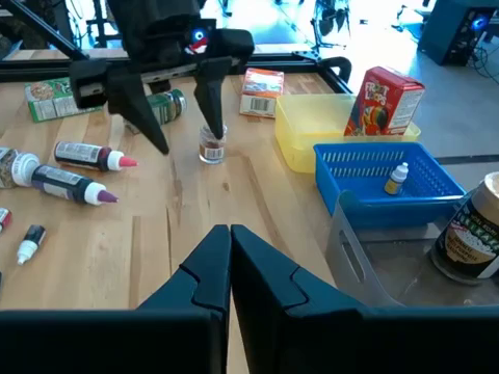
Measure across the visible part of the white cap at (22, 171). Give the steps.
Actual size ≈ 4.3 cm
Edge pixels: (17, 184), (30, 154)
Size in the image = sqrt((30 - 17)^2 + (184 - 154)^2) = 33 px
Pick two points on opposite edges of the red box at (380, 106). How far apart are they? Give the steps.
Actual size ≈ 8.0 cm
Edge pixels: (356, 98), (411, 118)
Size in the image = sqrt((411 - 356)^2 + (118 - 98)^2) = 59 px
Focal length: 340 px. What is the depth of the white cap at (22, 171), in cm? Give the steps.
Depth = focal length * actual size / size in the image = 340 * 4.3 / 33 = 44.3 cm
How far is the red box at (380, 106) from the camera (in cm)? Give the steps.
Depth = focal length * actual size / size in the image = 340 * 8.0 / 59 = 46.1 cm
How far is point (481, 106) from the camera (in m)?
2.432
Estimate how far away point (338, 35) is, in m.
3.195
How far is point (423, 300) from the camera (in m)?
0.346
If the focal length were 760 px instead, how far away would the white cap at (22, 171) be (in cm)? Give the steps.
Depth = focal length * actual size / size in the image = 760 * 4.3 / 33 = 99.0 cm
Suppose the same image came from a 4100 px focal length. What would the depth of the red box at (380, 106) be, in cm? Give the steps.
Depth = focal length * actual size / size in the image = 4100 * 8.0 / 59 = 555.9 cm
